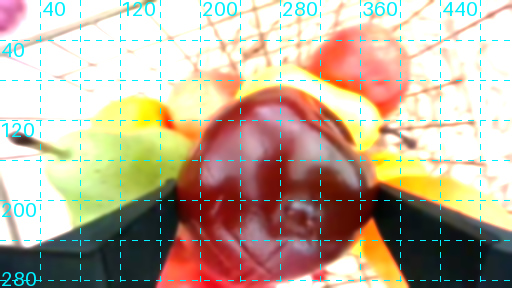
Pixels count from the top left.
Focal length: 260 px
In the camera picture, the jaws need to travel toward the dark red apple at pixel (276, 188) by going up.
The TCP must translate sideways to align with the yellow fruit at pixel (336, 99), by 1.4 inches to the right.
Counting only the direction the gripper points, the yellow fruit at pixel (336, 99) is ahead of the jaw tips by 1.9 inches.
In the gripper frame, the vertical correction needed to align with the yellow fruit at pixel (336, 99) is 1.1 inches up.
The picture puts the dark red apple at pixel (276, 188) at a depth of 3.1 inches.
